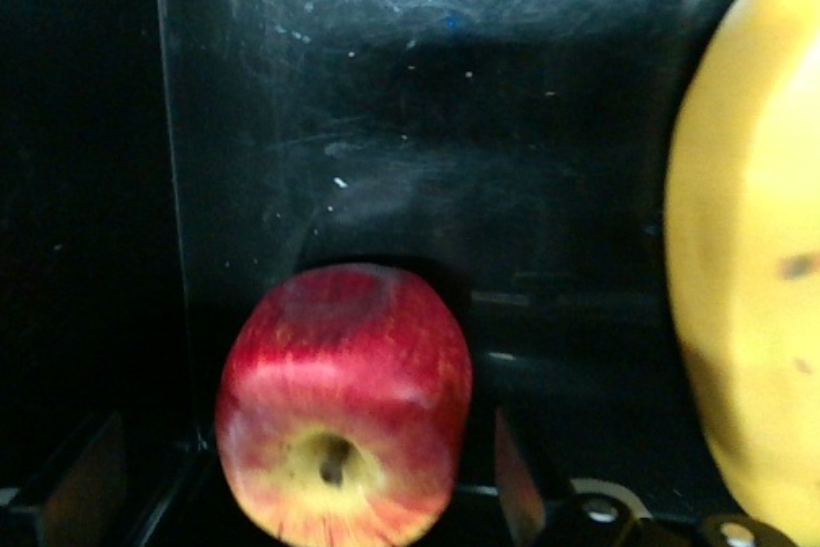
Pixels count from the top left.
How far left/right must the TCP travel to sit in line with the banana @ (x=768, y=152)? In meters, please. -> right: 0.100 meters
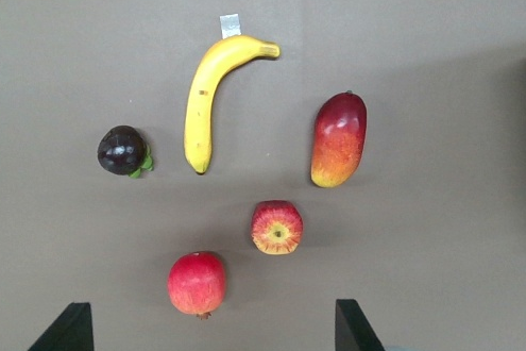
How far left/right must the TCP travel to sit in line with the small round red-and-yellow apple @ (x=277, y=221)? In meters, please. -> right: 0.053 meters
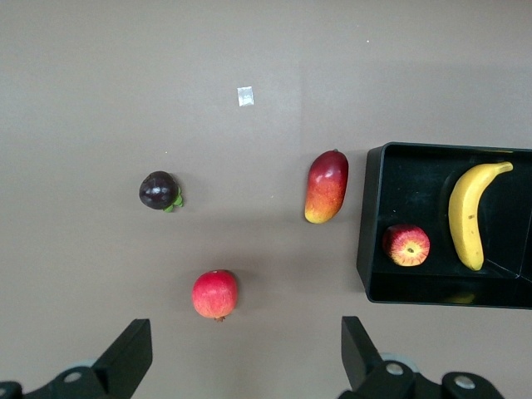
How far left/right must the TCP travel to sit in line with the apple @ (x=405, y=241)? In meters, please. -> right: 0.226 meters
